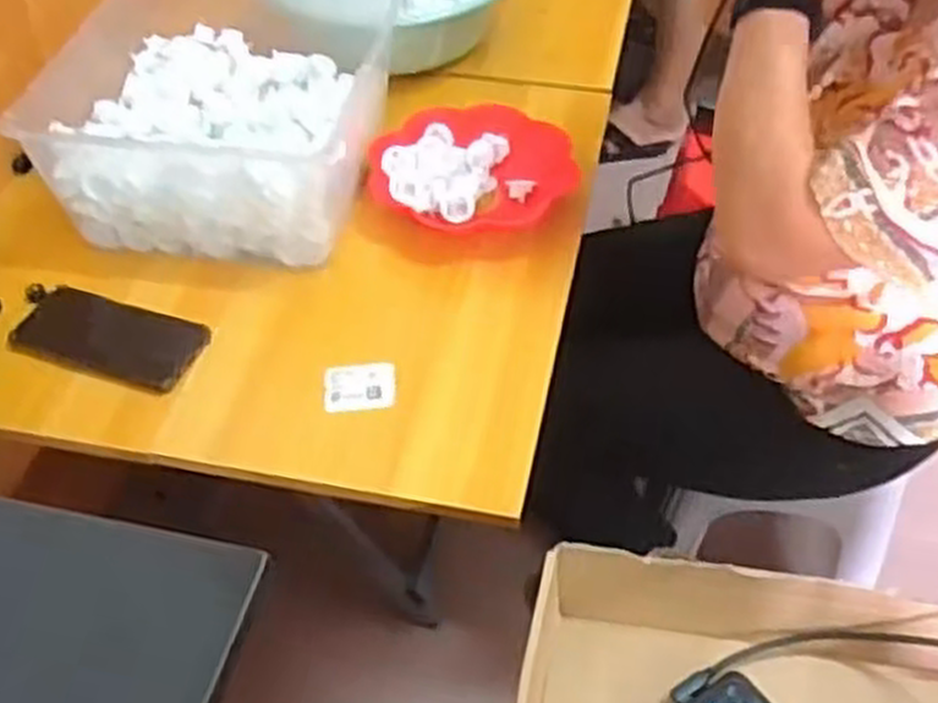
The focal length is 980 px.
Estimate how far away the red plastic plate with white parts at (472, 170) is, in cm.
98.8
